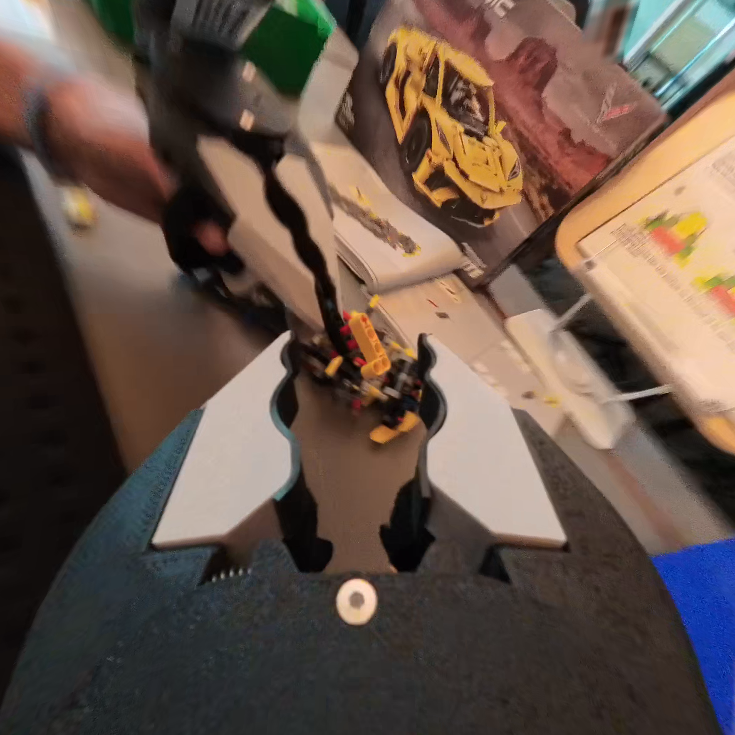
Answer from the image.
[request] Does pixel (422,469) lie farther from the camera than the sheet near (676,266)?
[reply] nope
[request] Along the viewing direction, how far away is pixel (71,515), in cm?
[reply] 16.0
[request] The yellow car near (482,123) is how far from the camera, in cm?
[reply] 43.4
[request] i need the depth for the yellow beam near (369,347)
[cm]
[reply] 16.7
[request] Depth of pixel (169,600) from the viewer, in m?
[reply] 0.052
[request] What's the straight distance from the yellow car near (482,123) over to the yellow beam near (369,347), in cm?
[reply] 42.9
